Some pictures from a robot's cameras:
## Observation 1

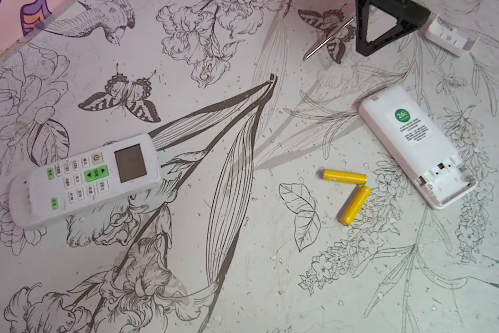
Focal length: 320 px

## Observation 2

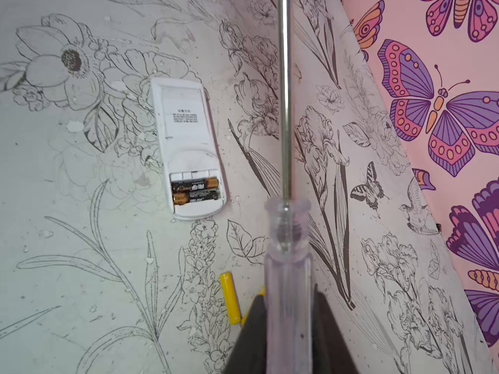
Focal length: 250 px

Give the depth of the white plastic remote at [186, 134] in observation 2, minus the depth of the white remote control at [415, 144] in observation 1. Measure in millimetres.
-62 millimetres
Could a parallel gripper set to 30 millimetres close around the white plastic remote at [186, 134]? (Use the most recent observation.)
nope
